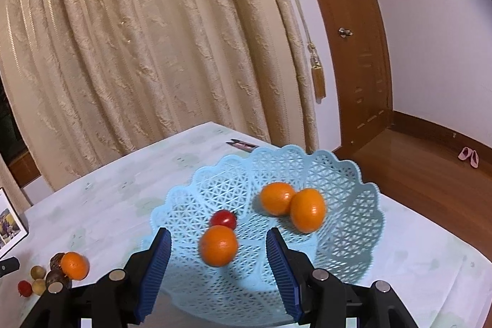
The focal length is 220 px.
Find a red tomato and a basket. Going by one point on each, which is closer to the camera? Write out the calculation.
Red tomato: at (223, 218), depth ≈ 22.8 cm
Basket: at (343, 247), depth ≈ 15.8 cm
Comparison: 15.8 < 22.8
Closer: basket
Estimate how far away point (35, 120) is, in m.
0.566
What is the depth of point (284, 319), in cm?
10.1
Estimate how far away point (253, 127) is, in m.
0.923
